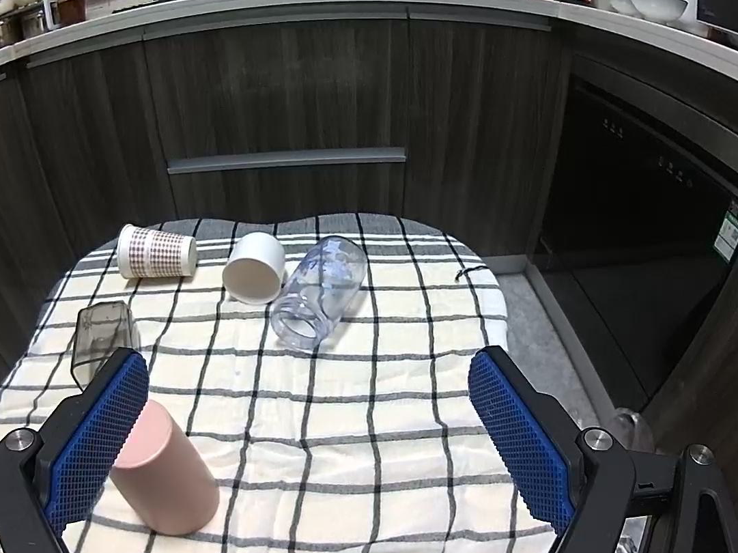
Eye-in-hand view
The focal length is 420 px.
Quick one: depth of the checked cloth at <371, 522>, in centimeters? 26.4 centimeters or so.
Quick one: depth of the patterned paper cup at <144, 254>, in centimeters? 50.2 centimeters or so.
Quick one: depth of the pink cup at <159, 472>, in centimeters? 22.1 centimeters or so.
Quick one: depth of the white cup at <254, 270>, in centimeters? 46.3 centimeters or so.
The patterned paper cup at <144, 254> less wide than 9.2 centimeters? yes
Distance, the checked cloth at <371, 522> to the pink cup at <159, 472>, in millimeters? Approximately 164 millimeters.
